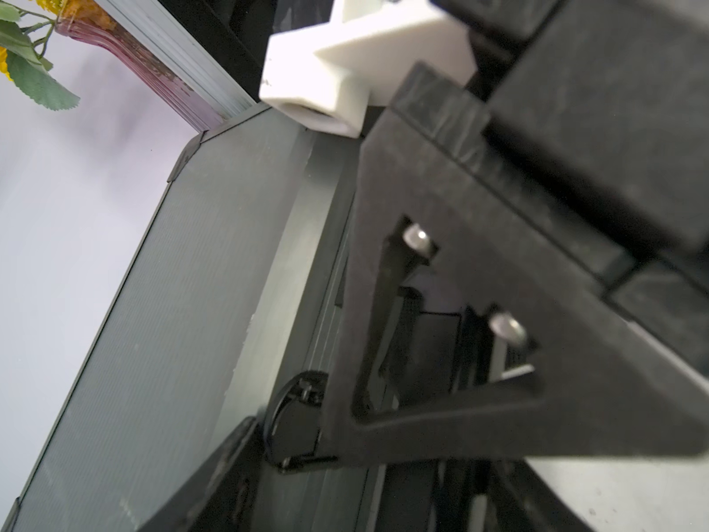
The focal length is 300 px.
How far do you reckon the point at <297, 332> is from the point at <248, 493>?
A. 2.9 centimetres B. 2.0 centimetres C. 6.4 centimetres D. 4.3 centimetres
D
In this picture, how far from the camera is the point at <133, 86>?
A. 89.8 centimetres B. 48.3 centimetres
B
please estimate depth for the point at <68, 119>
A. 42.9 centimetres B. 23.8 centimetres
A
